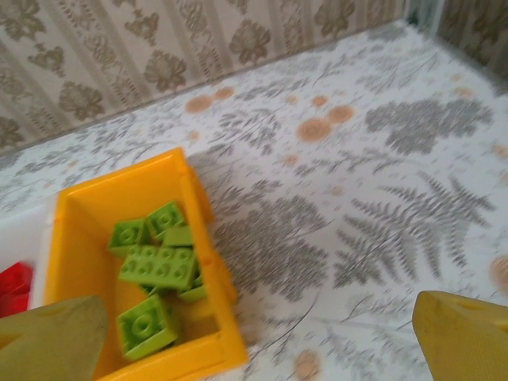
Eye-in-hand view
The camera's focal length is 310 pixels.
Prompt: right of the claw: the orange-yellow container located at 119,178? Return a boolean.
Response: False

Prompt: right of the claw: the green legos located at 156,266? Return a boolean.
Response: False

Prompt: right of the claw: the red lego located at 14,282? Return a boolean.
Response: False

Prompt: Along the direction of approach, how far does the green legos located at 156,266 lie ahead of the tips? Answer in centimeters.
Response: About 13.9 centimeters along the axis.

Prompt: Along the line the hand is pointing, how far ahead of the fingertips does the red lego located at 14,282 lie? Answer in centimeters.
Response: About 16.3 centimeters along the axis.

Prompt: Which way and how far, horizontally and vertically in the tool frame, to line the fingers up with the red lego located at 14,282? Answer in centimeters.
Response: The sideways and vertical offset from the gripper's axis to the red lego located at 14,282 is 23.3 centimeters to the left and 13.4 centimeters down.

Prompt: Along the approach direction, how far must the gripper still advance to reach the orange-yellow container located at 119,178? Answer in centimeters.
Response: The orange-yellow container located at 119,178 is 18.7 centimeters ahead.

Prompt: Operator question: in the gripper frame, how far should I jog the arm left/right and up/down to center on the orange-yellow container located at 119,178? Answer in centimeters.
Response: You'd move 12.3 centimeters to the left and 3.6 centimeters down.

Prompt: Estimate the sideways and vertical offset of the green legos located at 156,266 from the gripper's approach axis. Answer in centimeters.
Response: The sideways and vertical offset from the gripper's axis to the green legos located at 156,266 is 8.4 centimeters to the left and 9.6 centimeters down.

